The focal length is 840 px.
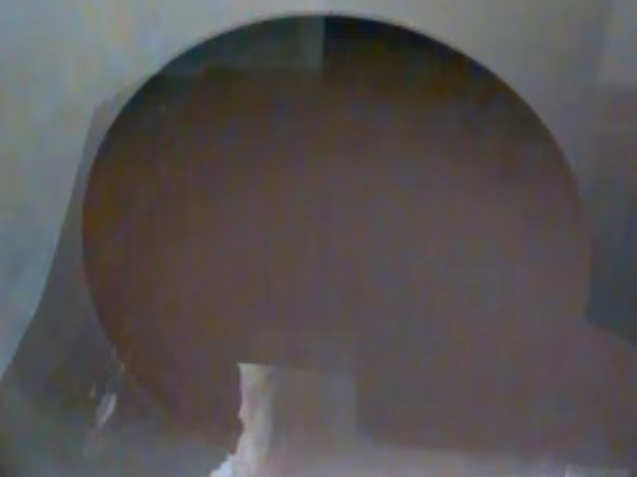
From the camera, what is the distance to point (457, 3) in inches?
2.92

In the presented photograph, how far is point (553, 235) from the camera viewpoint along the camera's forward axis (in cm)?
8.1

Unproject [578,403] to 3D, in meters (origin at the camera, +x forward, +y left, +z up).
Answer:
(0.086, -0.027, -0.017)

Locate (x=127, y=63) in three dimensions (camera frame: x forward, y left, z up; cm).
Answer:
(7.9, 1.8, 1.6)

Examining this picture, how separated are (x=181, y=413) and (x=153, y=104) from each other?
0.107 feet

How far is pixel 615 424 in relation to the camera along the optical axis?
8.7 centimetres

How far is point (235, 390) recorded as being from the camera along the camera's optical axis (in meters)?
0.089

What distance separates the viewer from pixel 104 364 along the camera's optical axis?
0.292 feet

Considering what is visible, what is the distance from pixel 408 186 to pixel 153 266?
2.7cm

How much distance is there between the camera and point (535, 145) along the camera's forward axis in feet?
0.256

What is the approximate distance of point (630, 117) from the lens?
0.078 metres

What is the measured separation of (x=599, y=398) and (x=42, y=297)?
58 millimetres

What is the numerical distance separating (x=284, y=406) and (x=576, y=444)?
31mm

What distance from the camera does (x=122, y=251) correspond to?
0.280ft

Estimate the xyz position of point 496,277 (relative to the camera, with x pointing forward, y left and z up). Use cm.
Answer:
(8.2, -1.8, -0.4)

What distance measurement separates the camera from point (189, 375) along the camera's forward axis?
89 mm
